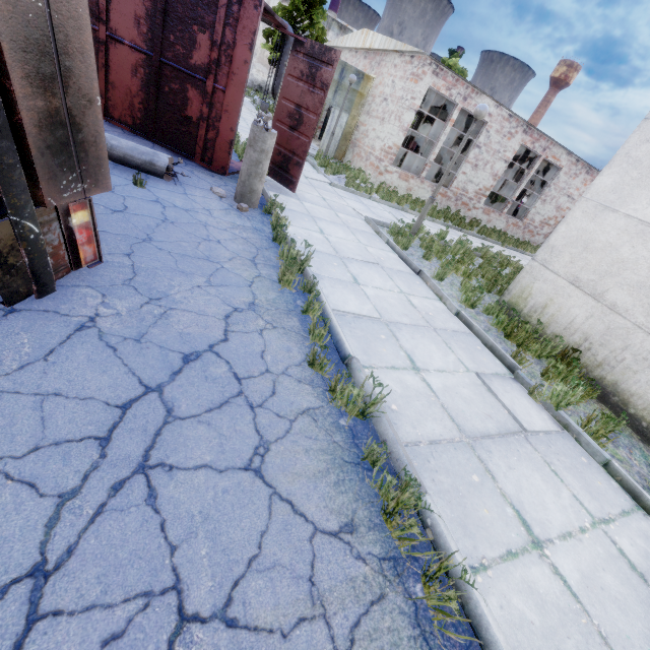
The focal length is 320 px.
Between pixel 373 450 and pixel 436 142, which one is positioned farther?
pixel 436 142

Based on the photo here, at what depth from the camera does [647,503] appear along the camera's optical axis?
142 inches

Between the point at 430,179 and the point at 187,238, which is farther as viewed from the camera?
the point at 430,179

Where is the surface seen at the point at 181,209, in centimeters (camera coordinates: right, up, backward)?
(-230, 184, -519)

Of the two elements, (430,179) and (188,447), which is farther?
(430,179)

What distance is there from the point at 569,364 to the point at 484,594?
194 inches

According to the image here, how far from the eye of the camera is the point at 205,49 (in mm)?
6254

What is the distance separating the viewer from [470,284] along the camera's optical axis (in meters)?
7.14

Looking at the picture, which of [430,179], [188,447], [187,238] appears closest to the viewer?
[188,447]

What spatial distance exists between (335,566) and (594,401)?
18.5 feet

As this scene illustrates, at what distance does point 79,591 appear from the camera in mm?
1503

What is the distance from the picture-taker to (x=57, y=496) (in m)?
1.75

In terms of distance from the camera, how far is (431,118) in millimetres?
26016

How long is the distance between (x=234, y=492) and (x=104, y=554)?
708 mm

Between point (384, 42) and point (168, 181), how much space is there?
47.0ft

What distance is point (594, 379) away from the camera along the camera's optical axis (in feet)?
16.9

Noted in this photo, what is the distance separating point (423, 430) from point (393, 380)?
2.18 ft

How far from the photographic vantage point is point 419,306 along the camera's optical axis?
5832 millimetres

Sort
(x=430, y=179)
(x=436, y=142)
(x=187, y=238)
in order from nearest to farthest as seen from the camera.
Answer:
(x=187, y=238) < (x=436, y=142) < (x=430, y=179)

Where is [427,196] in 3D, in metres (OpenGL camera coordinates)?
(5.11, 6.44, -16.28)

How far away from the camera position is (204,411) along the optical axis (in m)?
2.49

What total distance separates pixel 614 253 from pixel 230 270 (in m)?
6.36

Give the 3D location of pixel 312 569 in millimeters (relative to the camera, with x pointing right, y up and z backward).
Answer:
(-76, -1453, -1934)
